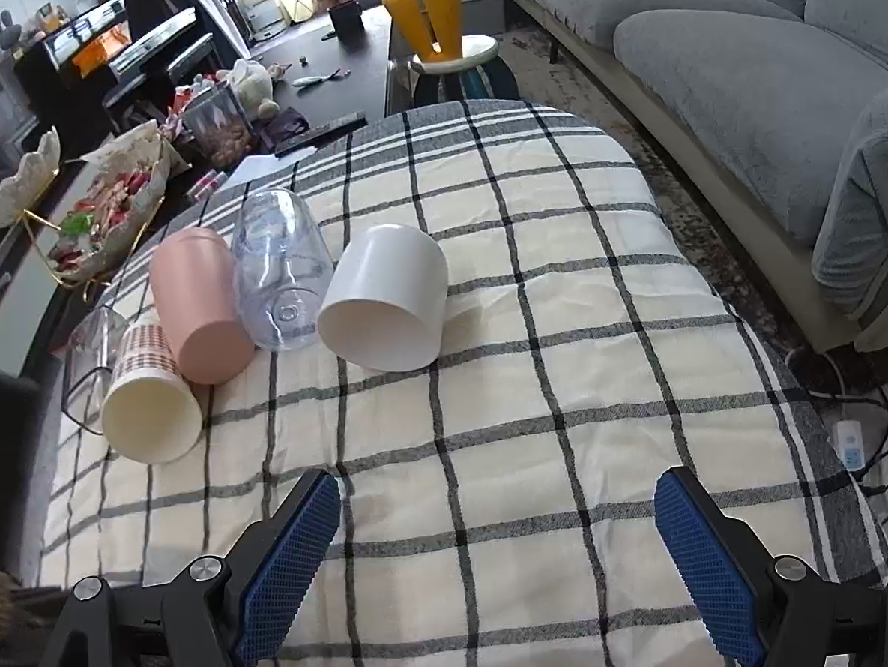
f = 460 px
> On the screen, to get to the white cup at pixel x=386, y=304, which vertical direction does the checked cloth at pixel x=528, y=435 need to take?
up
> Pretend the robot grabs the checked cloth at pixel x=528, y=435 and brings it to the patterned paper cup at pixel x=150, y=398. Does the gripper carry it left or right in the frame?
left
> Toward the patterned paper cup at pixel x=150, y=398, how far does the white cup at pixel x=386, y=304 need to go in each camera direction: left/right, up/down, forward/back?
16.4 cm left, 5.1 cm down, 1.4 cm forward
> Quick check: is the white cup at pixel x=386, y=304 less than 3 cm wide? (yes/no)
no
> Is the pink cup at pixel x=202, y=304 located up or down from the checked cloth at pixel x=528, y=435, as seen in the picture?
up
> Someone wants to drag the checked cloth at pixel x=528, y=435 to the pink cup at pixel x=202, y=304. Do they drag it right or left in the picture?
left
